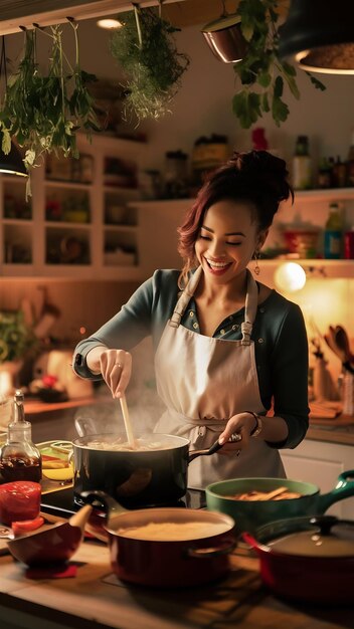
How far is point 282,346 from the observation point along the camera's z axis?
2.34m

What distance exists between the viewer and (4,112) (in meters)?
2.26

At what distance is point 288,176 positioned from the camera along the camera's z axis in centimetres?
242

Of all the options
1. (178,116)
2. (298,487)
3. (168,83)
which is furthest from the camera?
(178,116)

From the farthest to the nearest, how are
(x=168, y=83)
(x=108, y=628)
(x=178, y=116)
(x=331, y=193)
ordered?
(x=178, y=116)
(x=331, y=193)
(x=168, y=83)
(x=108, y=628)

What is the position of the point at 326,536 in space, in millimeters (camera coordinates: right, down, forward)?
(236, 350, 1346)

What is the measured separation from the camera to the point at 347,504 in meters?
3.78

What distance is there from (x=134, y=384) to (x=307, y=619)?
12.2 feet

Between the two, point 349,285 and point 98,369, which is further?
point 349,285

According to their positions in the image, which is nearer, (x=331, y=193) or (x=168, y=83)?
(x=168, y=83)

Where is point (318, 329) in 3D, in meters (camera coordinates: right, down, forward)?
(0.76, 0.08, 4.55)

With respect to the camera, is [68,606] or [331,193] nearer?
[68,606]

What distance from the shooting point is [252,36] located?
5.27ft

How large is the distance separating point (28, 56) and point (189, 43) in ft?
10.0

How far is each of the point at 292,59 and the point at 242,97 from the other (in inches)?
5.6

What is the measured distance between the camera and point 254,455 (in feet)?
7.83

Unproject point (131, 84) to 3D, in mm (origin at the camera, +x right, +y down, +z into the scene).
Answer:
(-119, -599, 2219)

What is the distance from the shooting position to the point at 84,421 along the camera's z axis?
211 cm

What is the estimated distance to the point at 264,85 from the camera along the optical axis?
1.55 meters

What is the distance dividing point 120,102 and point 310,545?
442 centimetres

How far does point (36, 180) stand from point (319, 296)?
172 cm

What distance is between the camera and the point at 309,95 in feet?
15.1

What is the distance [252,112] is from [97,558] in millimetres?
880
